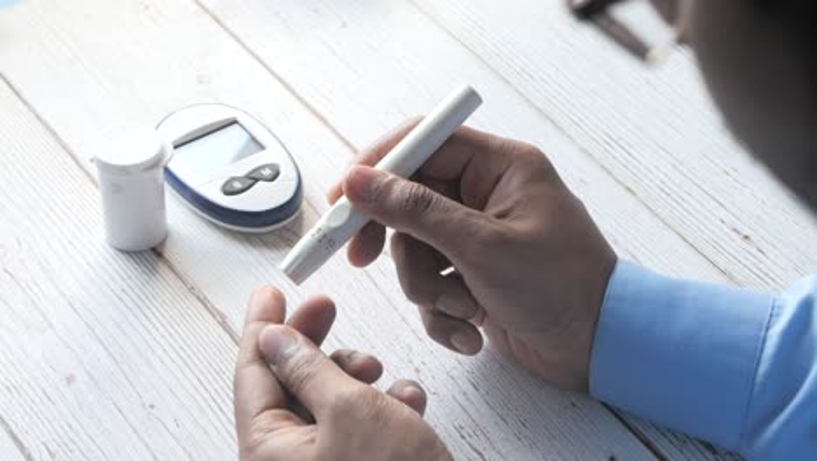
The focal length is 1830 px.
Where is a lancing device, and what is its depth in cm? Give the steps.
Location: (391, 163)
Endpoints: (287, 275), (475, 91)
Size in the image = sqrt((475 - 287)^2 + (275 - 91)^2) = 263 px
Actual size: about 9.9 cm
Distance = focal length * actual size / size in the image = 1830 * 9.9 / 263 = 68.9 cm
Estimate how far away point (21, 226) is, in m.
0.746
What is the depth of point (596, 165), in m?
0.799
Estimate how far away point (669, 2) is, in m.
0.476
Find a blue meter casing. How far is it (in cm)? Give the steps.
Location: (231, 168)
Endpoints: (166, 117), (294, 217)
Size in the image = sqrt((294 - 166)^2 + (217 - 117)^2) = 162 px
Actual size: about 6.7 cm
Distance = focal length * actual size / size in the image = 1830 * 6.7 / 162 = 75.7 cm
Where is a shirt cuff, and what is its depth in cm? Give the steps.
Location: (679, 351)
Endpoints: (601, 309), (751, 390)
Size in the image = sqrt((751 - 601)^2 + (390 - 309)^2) = 170 px
Actual size: about 6.5 cm
Distance = focal length * actual size / size in the image = 1830 * 6.5 / 170 = 70.0 cm
